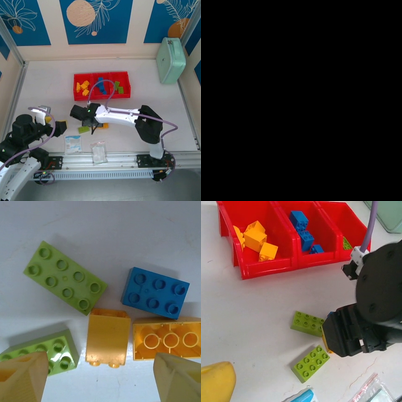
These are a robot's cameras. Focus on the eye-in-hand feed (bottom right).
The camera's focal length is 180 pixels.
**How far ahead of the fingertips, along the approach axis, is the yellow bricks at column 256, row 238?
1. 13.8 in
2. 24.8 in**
1

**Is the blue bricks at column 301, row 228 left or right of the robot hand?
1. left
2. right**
1

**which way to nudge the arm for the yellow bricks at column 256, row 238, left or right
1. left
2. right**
1

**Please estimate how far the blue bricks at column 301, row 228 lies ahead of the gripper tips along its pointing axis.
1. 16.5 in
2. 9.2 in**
1

